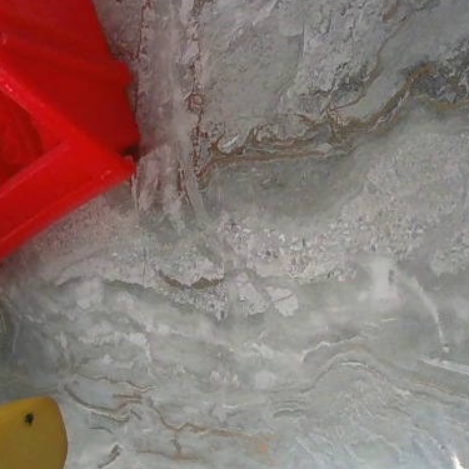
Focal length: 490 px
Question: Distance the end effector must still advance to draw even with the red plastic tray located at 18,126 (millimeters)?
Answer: The approach-axis offset between the TCP and the red plastic tray located at 18,126 is 186 millimeters.

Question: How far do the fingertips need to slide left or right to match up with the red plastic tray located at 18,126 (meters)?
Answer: The side-to-side move that centers the gripper on the red plastic tray located at 18,126 is 0.148 meters left.

